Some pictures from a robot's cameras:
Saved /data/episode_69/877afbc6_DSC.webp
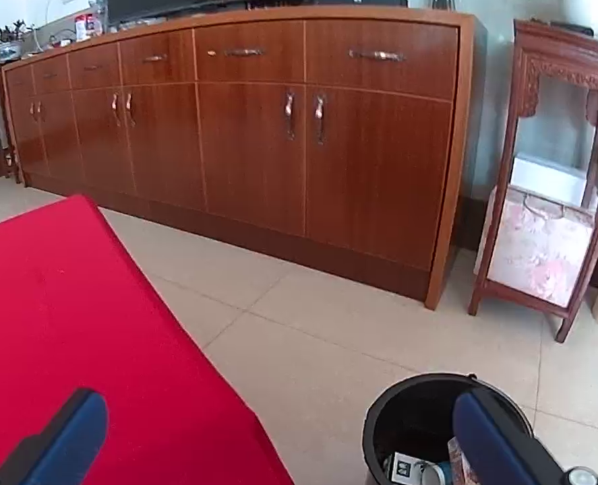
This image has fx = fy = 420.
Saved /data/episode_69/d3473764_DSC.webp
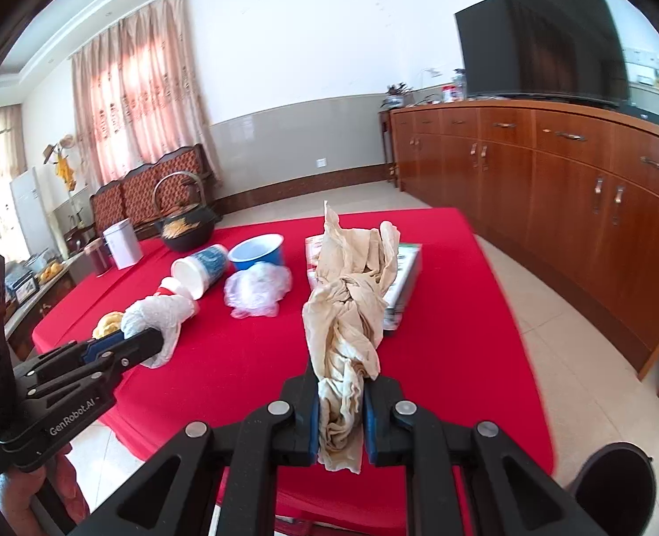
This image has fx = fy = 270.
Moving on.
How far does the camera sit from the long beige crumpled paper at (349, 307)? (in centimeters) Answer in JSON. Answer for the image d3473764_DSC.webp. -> {"answer_cm": 10.2}
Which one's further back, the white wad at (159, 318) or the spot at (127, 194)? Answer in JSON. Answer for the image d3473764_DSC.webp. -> {"answer": "spot at (127, 194)"}
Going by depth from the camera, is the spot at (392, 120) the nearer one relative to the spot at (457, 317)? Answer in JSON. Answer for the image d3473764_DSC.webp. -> {"answer": false}
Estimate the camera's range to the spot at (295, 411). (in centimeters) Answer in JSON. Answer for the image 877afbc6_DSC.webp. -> {"answer_cm": 79.7}
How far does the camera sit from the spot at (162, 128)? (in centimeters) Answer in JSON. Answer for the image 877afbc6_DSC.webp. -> {"answer_cm": 132.9}
